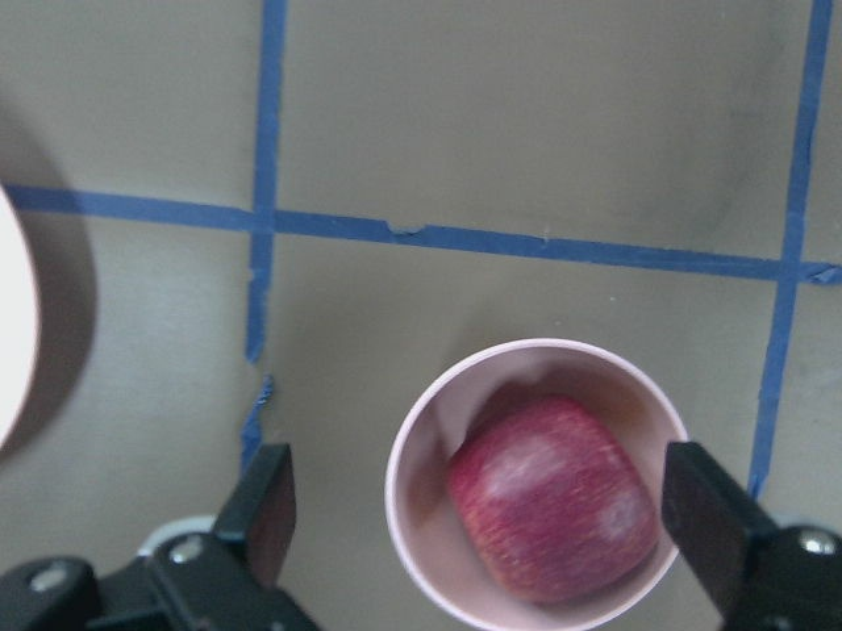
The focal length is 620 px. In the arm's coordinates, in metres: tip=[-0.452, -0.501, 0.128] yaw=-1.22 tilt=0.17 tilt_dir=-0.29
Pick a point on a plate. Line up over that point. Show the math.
Plate: pixel (19, 295)
Where the gripper would land: (441, 389)
Offset right in the image ≈ -0.164 m
Offset up in the image ≈ 0.043 m
Image right, in the arm's axes = (cos(yaw), sin(yaw)) = (cos(-1.22), sin(-1.22)) = (0.344, -0.939)
Image up, in the arm's axes = (-sin(yaw), cos(yaw)) = (0.939, 0.344)
Move = offset right × image right + offset up × image up = -0.164 × (0.344, -0.939) + 0.043 × (0.939, 0.344) = (-0.016, 0.169) m
Target = tip + move = (-0.452, -0.501) + (-0.016, 0.169) = (-0.468, -0.332) m
Distance to move = √((-0.016)² + 0.169²) = 0.170 m
Lined up already (within 0.02 m)? 0.170 ≥ 0.02, so no
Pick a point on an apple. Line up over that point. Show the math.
Apple: pixel (554, 502)
Where the gripper would land: (441, 389)
Offset right in the image ≈ 0.036 m
Offset up in the image ≈ -0.035 m
Image right, in the arm's axes = (cos(yaw), sin(yaw)) = (cos(-1.22), sin(-1.22)) = (0.344, -0.939)
Image up, in the arm's axes = (-sin(yaw), cos(yaw)) = (0.939, 0.344)
Move = offset right × image right + offset up × image up = 0.036 × (0.344, -0.939) + (-0.035) × (0.939, 0.344) = (-0.020, -0.046) m
Target = tip + move = (-0.452, -0.501) + (-0.020, -0.046) = (-0.472, -0.547) m
Distance to move = √((-0.020)² + (-0.046)²) = 0.050 m
Lined up already (within 0.02 m)? 0.050 ≥ 0.02, so no
